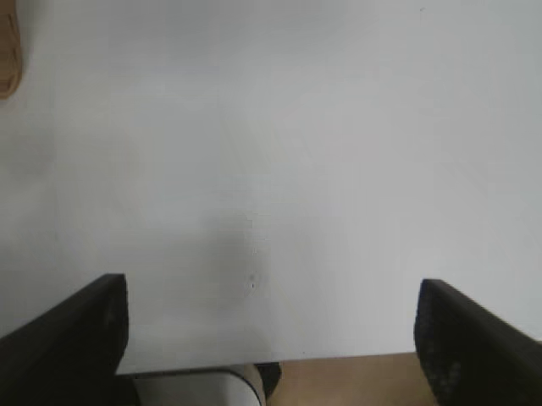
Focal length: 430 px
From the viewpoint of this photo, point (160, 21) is 30.8cm away.
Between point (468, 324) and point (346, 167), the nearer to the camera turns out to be point (468, 324).
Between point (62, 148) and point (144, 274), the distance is 10.6cm.
